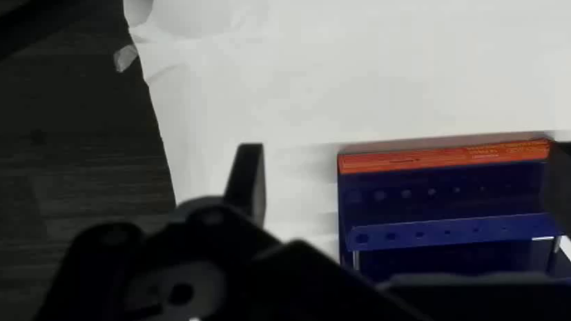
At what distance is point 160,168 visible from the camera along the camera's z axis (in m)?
1.461

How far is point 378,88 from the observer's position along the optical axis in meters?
0.391

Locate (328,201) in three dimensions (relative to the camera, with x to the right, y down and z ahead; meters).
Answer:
(0.038, 0.036, 0.446)

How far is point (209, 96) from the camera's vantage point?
1.229ft

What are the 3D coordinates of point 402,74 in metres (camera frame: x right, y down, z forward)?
(0.091, -0.067, 0.386)

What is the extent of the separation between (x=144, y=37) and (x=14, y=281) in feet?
5.229

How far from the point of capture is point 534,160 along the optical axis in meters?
0.419

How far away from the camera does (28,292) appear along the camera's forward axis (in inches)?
66.68

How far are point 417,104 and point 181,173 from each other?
19.5 centimetres

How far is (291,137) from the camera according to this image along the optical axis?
411 millimetres

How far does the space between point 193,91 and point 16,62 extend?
115.1 centimetres

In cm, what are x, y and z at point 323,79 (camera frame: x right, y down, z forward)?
(3.0, -6.3, 39.0)

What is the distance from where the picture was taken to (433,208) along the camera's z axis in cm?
39.9

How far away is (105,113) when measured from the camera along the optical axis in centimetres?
138.3

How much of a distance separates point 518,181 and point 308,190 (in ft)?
0.581

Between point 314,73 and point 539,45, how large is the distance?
179 mm

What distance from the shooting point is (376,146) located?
1.394ft

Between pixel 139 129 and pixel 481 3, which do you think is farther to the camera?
pixel 139 129

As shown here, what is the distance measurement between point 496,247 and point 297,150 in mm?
189

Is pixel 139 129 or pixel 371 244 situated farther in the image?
pixel 139 129

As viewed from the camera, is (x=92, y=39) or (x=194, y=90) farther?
(x=92, y=39)
